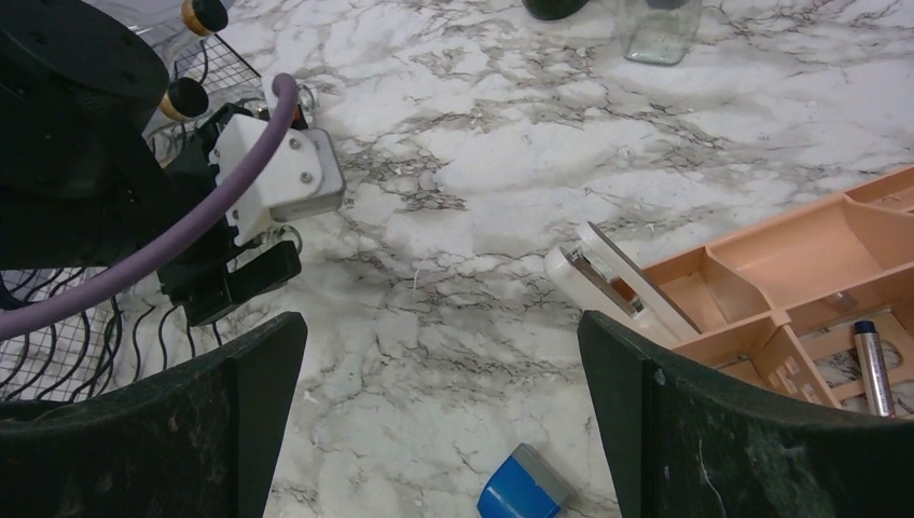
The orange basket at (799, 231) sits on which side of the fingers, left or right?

Right

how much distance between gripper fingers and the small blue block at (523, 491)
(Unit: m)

0.190 meters

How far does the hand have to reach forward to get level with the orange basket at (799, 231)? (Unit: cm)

10.9 centimeters

